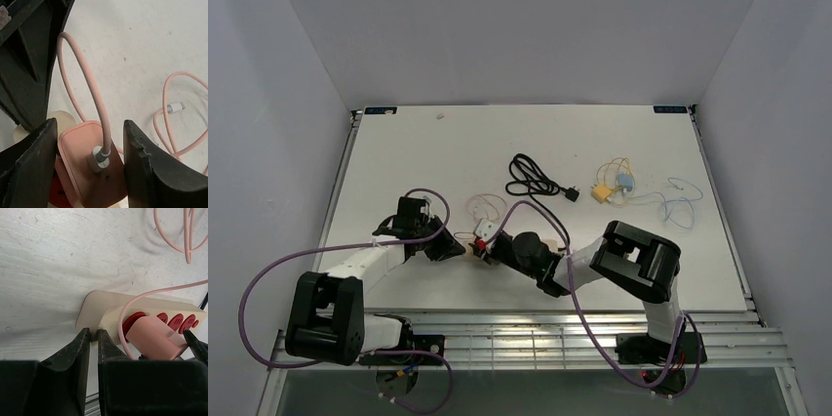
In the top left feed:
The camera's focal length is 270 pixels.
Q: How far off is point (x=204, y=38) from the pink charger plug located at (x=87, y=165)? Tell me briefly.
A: Just about 0.24 metres.
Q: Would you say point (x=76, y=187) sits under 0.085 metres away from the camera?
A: No
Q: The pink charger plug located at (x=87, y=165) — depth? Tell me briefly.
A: 0.13 metres from the camera.
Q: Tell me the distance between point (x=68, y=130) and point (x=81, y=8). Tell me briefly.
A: Close to 0.18 metres.
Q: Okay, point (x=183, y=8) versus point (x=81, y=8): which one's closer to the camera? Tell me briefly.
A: point (x=81, y=8)
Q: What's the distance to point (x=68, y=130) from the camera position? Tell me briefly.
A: 0.14 metres from the camera.
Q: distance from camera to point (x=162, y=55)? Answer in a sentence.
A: I'd say 0.27 metres.
